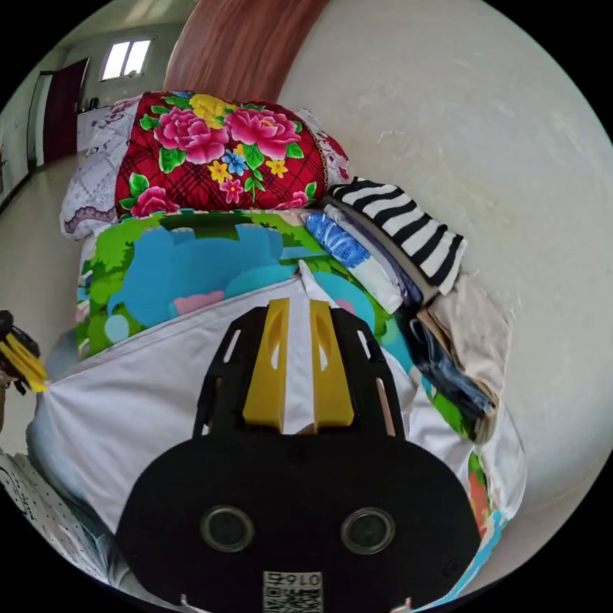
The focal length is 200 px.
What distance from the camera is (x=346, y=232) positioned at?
2.313 ft

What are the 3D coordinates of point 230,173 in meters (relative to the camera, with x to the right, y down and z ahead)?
(-0.277, -0.488, 0.591)

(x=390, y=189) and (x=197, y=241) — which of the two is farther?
(x=390, y=189)

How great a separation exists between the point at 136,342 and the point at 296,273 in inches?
18.57

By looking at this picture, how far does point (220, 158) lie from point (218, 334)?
64.0 cm

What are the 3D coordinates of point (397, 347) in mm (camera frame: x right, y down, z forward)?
(297, 132, 596)

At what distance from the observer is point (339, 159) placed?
0.873 metres

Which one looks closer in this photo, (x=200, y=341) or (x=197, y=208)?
(x=200, y=341)

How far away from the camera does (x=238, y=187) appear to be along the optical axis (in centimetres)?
62.5

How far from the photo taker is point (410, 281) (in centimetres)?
60.7

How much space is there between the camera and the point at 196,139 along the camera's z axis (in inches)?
19.70

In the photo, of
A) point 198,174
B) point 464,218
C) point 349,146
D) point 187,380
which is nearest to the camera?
point 187,380

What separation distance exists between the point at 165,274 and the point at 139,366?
0.774 feet

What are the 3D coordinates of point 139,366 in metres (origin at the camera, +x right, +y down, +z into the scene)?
(-0.316, 0.116, 0.281)

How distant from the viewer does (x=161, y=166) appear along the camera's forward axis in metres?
0.423

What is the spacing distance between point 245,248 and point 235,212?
213 millimetres

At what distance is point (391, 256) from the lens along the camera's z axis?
626mm

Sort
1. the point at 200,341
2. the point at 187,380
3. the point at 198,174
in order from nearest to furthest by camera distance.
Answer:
the point at 187,380 < the point at 200,341 < the point at 198,174

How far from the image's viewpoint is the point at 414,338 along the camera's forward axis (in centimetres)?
60.0

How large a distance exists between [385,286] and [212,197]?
0.679 metres

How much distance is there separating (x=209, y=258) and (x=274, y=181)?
0.456m

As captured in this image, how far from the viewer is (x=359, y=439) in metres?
0.049

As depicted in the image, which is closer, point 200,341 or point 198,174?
point 200,341
